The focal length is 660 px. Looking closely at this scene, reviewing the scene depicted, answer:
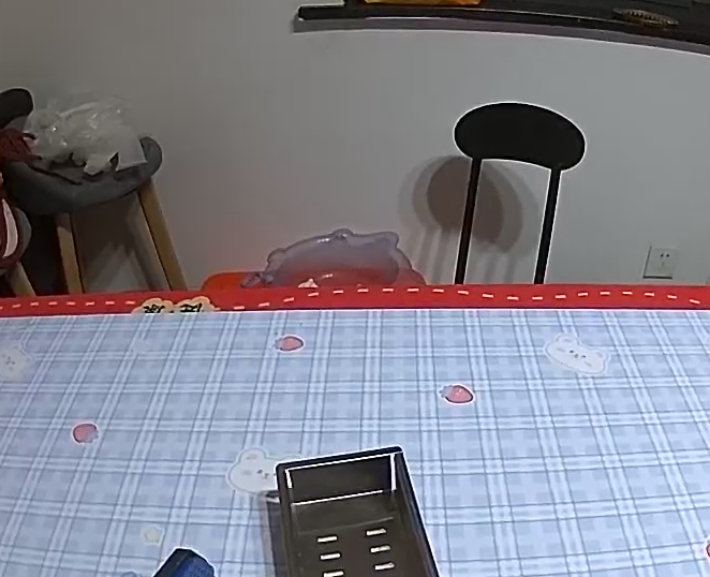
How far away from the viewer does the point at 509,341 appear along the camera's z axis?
2.174 feet

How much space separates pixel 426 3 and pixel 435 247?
570 millimetres

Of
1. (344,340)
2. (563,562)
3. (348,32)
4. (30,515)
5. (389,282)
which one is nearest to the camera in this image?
(563,562)

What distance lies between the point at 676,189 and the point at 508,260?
44.4 cm

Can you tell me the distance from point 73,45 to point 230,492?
3.859 ft

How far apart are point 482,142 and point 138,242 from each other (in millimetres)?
835

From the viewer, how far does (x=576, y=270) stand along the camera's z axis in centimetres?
157.1

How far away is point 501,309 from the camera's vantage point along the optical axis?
70.9 centimetres

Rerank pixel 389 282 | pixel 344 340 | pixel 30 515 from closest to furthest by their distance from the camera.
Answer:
1. pixel 30 515
2. pixel 344 340
3. pixel 389 282

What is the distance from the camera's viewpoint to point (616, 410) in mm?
568

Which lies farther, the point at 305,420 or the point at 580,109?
the point at 580,109

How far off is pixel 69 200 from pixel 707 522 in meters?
1.134

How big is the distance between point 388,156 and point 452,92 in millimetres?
195

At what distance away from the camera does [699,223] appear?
1476 millimetres

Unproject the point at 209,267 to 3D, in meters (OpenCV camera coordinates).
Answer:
(-0.353, -0.055, 1.576)

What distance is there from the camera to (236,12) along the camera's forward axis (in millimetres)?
1272

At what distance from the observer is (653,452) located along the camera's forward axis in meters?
0.519

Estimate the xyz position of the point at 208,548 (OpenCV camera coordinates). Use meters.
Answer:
(-0.118, 0.194, 0.470)

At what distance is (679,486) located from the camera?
48.4cm

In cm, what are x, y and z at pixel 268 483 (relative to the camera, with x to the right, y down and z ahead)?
(-7.4, 15.6, 52.3)

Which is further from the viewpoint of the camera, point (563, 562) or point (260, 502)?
point (260, 502)

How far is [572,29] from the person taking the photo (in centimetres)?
125.1

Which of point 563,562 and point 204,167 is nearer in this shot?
point 563,562
